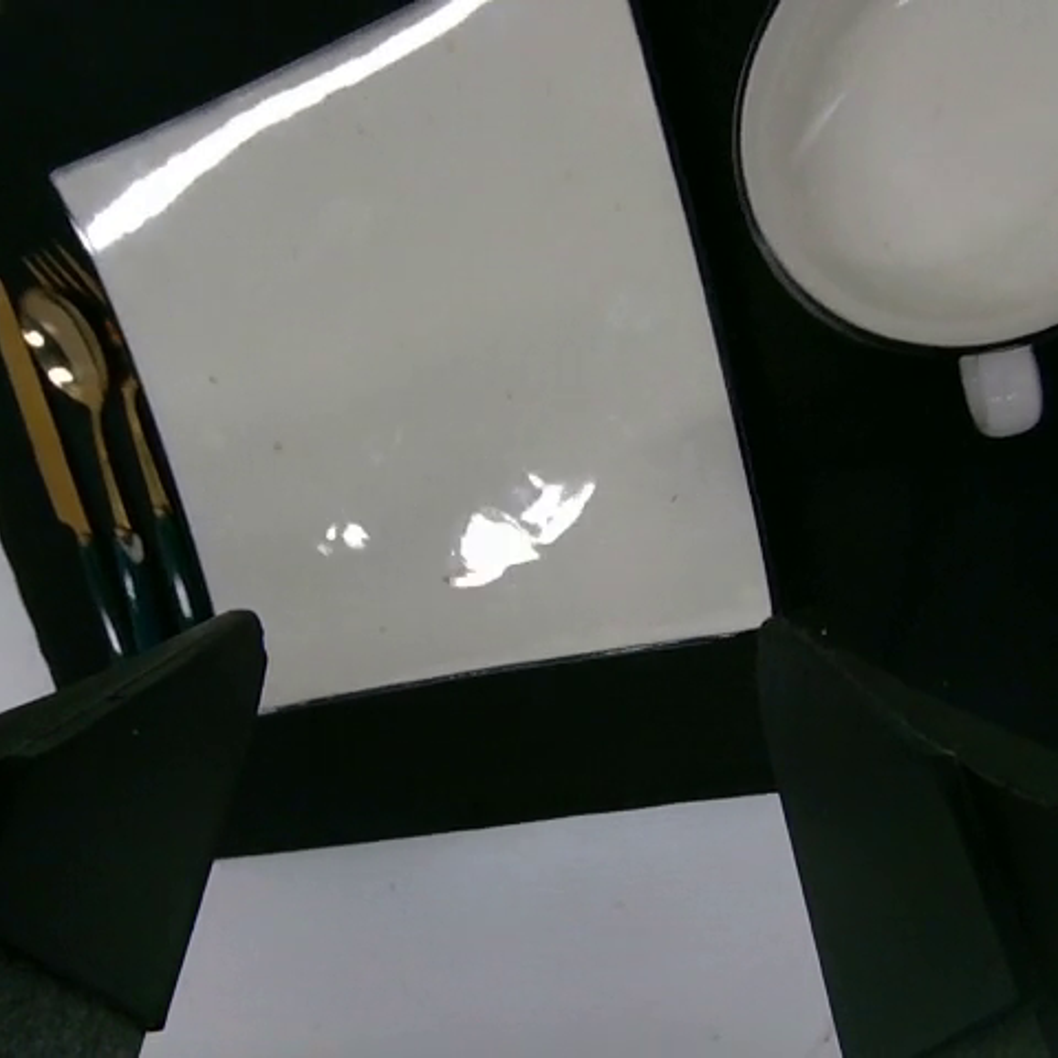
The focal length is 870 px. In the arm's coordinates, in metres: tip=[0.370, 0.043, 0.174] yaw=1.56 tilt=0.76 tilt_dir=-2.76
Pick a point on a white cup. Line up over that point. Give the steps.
White cup: pixel (968, 166)
Spot straight below the gripper: (670, 512)
Gap right in the picture ≈ 0.078 m
Gap up in the picture ≈ 0.097 m
Picture right, in the arm's axes = (cos(yaw), sin(yaw)) = (cos(1.56), sin(1.56)) = (0.011, 1.000)
Picture up, in the arm's axes = (-sin(yaw), cos(yaw)) = (-1.000, 0.011)
Move = gap right · picture right + gap up · picture up = 0.078 · (0.011, 1.000) + 0.097 · (-1.000, 0.011) = (-0.096, 0.079) m
New position = tip + move = (0.370, 0.043) + (-0.096, 0.079) = (0.274, 0.122) m
Length of the move = √((-0.096)² + 0.079²) = 0.124 m
Lined up to begin with (within 0.02 m)? 0.124 ≥ 0.02, so no
